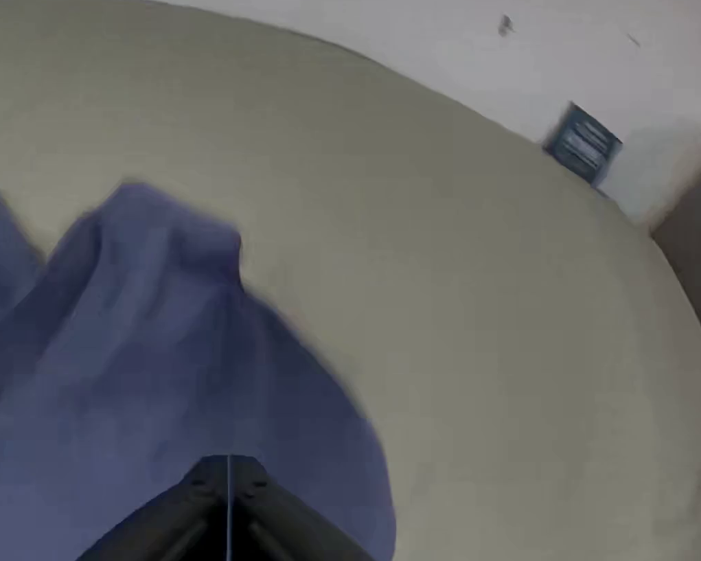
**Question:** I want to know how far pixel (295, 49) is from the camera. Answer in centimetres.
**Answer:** 61.5 cm.

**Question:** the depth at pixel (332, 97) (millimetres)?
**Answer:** 528 mm.

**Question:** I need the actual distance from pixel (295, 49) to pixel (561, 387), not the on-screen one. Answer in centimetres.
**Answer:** 64.3 cm.

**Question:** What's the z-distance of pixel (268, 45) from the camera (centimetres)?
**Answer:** 58.7 cm.

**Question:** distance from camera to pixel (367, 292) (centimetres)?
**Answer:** 32.9 cm.

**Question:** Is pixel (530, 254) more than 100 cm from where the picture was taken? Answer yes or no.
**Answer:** No.

